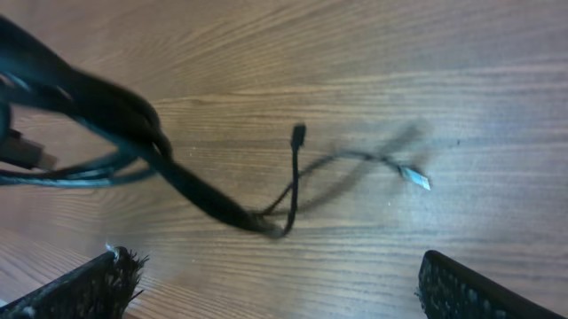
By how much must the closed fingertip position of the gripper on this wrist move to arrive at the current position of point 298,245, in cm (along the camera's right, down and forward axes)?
(2.0, 6.6, 23.8)

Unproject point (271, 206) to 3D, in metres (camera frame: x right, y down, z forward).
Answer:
(-0.013, 0.061, 0.358)

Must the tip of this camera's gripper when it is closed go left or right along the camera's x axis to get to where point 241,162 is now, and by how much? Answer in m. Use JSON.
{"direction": "left", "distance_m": 0.053}

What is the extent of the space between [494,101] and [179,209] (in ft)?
1.340

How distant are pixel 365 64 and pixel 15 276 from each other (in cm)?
82.3

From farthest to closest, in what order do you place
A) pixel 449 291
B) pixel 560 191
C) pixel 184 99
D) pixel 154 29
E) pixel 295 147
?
pixel 154 29
pixel 184 99
pixel 295 147
pixel 560 191
pixel 449 291

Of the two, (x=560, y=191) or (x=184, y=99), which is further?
(x=184, y=99)

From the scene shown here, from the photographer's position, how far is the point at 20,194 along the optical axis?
67.6cm

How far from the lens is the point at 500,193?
0.830 feet

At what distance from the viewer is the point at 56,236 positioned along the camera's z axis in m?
0.575

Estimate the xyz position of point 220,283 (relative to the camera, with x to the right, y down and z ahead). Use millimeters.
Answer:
(-79, 163, 374)

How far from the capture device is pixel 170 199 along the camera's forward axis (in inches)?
17.38

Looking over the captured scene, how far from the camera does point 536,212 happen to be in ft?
0.785

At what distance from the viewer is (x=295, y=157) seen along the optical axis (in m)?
0.353

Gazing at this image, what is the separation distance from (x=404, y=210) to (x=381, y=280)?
2.90 inches

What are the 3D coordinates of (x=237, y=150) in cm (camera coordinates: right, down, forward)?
(-6.0, -1.1, 39.7)

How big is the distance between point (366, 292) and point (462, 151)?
0.168 metres

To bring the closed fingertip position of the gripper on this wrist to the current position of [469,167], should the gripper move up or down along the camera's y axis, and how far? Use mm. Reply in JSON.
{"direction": "up", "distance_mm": 26}

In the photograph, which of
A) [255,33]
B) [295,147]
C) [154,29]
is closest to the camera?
[295,147]

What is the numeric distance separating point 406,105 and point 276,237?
210mm

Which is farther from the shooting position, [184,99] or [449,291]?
[184,99]

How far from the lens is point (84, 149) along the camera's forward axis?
1.901 feet

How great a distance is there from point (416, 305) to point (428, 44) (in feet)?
0.863

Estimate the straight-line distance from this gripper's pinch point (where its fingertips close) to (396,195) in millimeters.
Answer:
230

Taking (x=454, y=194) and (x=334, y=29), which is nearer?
(x=454, y=194)

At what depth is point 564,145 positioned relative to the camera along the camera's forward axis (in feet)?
0.782

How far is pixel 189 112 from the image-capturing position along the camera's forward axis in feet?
1.492
